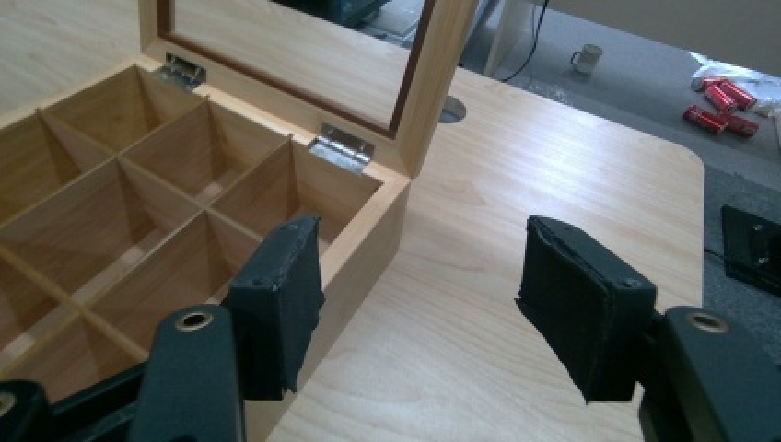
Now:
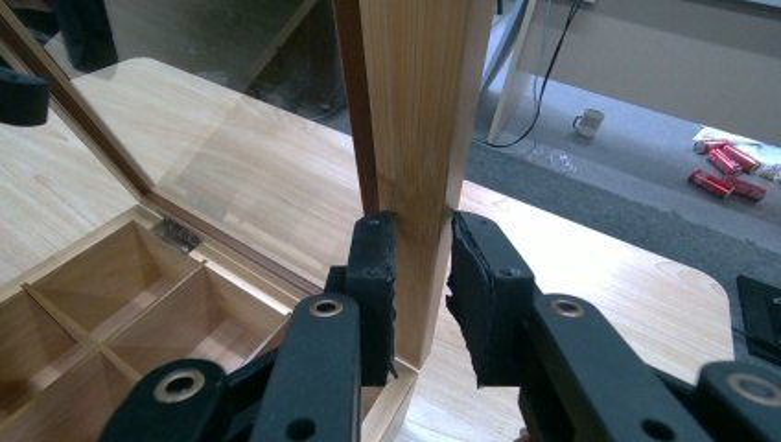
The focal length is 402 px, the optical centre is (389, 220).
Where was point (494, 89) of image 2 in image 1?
[490, 24]
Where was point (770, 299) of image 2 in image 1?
[752, 227]
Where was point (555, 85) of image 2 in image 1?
[553, 18]
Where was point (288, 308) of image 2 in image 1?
[288, 130]
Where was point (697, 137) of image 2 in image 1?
[695, 74]
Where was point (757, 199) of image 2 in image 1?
[750, 135]
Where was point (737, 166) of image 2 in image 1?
[733, 103]
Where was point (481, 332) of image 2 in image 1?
on the gripper
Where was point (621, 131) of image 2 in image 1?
[619, 68]
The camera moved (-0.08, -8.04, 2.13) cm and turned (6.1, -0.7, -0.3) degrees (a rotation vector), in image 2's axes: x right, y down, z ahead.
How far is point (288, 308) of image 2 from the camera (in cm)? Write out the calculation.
Same point in image 1: (288, 130)
Lens distortion: small
Corrected for the turn = (288, 130) rotated by (-6.1, 0.7, 0.3) degrees = (295, 174)
Shift in y = 174 - 308 = -134 px
Pixels from centre = 174 - 220 = -46 px
Depth = (focal length × move down - pixels from centre × move ahead) / shift = (402 × (-8.04) - (-46) × 2.13) / (-134) = (-3232.08 - (-97.98)) / (-134) = -3134.1 / (-134) = 23.4 cm
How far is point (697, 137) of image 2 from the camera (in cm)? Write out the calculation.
Same point in image 1: (695, 74)
Lens distortion: small
Corrected for the turn = (695, 74) rotated by (-6.1, 0.7, 0.3) degrees = (694, 121)
Shift in y = 121 - 137 = -16 px
Pixels from centre = 121 - 220 = -99 px
Depth = (focal length × move down - pixels from centre × move ahead) / shift = (402 × (-8.04) - (-99) × 2.13) / (-16) = (-3232.08 - (-210.87)) / (-16) = -3021.21 / (-16) = 188.8 cm
